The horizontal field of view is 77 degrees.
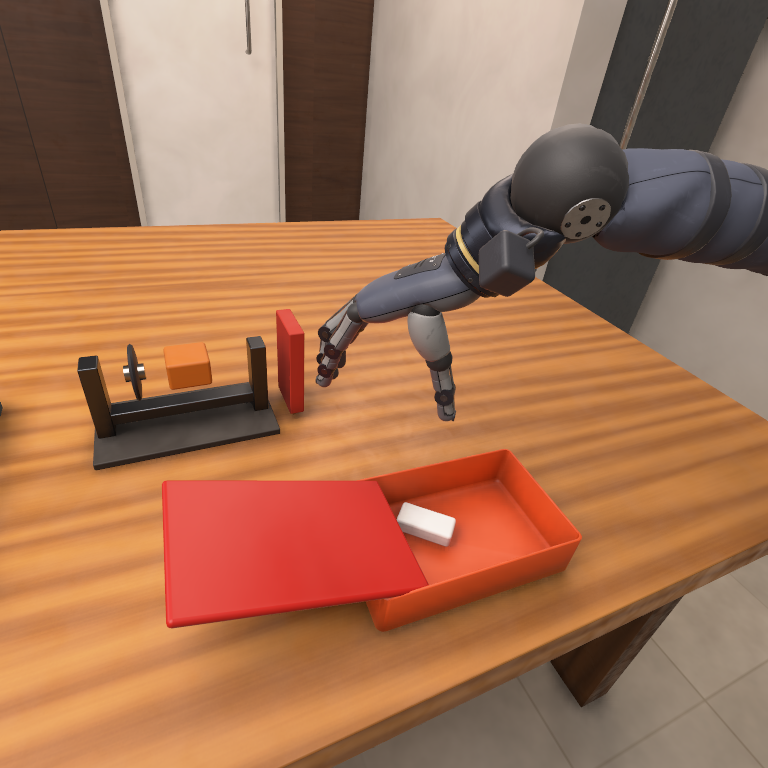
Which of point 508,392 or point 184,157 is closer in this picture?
point 508,392

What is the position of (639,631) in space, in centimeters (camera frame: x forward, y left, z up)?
(92.6, -48.9, -47.4)

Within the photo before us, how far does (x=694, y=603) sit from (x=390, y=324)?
1214mm

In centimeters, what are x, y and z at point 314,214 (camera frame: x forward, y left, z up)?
(309.5, 44.5, 108.5)

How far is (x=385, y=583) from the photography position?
0.416 meters

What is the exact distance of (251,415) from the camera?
26.05 inches

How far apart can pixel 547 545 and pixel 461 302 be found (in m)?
0.322

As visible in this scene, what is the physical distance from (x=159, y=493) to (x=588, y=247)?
2006 mm

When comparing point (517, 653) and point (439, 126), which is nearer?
point (517, 653)

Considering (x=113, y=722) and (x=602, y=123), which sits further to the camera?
(x=602, y=123)

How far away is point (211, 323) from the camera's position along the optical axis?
0.877 metres

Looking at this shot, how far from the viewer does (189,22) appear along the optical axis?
219.4 cm

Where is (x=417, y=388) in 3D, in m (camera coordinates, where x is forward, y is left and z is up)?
(0.772, -0.054, -0.007)

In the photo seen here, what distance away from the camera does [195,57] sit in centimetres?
227.3

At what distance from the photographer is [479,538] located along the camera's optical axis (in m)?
0.538

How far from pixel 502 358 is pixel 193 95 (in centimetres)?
230.5

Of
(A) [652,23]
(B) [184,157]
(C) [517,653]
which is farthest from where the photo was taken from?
(B) [184,157]

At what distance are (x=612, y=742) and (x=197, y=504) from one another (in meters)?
1.152

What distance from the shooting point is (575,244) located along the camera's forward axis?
2.013 meters

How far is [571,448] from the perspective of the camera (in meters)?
0.688

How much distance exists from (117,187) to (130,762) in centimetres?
287.3

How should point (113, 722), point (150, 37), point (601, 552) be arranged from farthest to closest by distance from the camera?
point (150, 37) > point (601, 552) > point (113, 722)

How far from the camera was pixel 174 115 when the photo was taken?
236.4 centimetres
